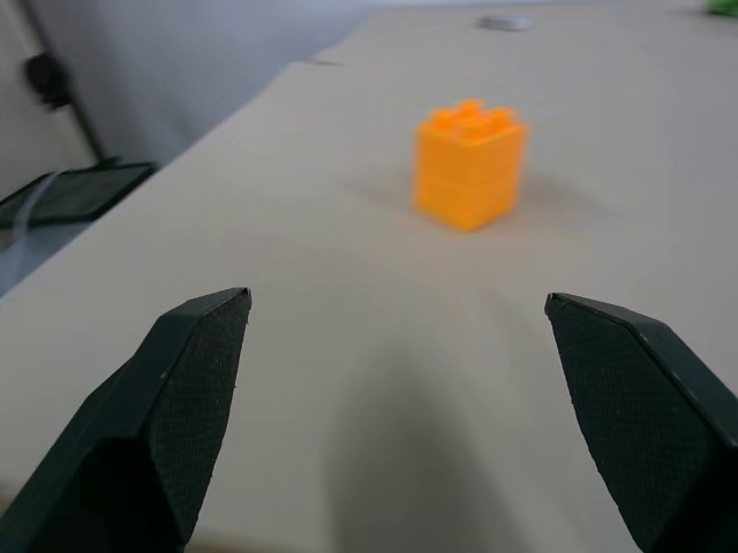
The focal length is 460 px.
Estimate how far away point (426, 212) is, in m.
0.209
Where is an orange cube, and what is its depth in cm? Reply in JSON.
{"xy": [469, 167], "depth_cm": 18.5}
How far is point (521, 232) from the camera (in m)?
0.190
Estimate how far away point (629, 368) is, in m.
0.073
